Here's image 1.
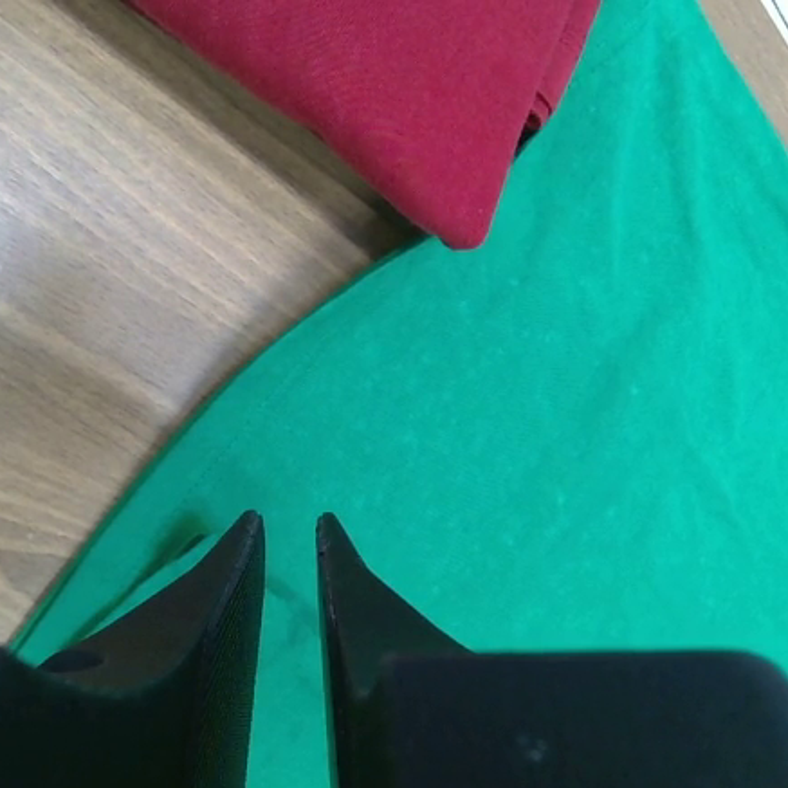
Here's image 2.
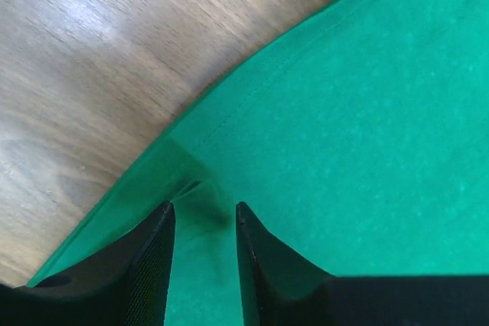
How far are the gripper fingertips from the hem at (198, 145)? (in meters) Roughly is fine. 0.03 m
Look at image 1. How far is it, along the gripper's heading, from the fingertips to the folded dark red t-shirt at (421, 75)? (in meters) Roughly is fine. 0.09 m
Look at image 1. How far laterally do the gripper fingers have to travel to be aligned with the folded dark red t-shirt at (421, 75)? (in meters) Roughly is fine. right 0.03 m
